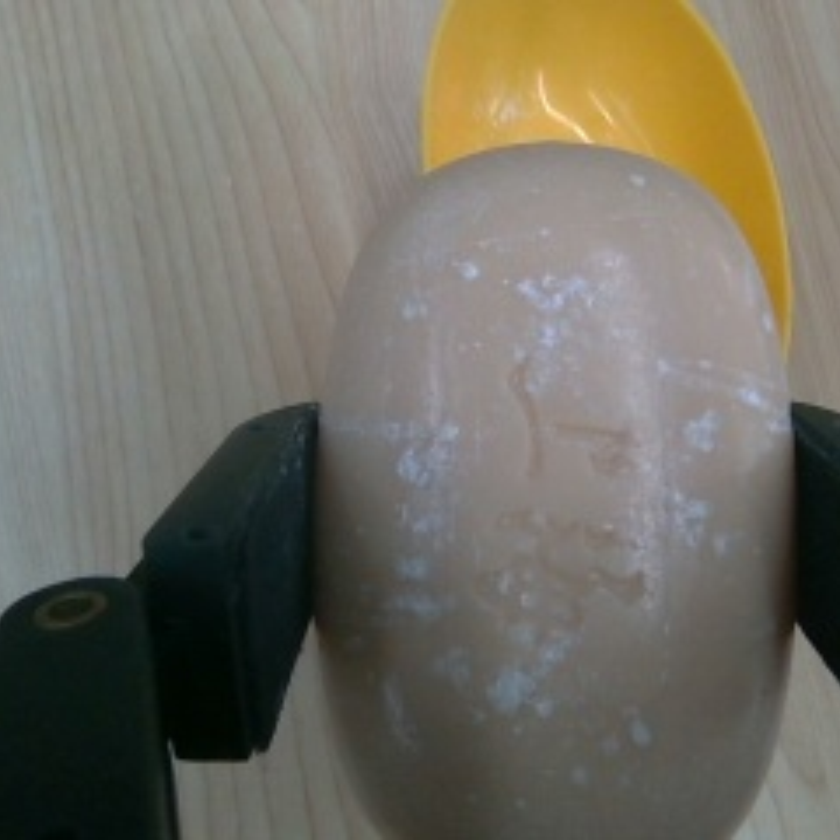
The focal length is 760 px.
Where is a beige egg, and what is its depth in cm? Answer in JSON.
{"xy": [554, 498], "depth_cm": 7.0}
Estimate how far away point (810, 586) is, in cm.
8.3
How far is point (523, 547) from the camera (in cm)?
7.0
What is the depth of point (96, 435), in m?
0.193
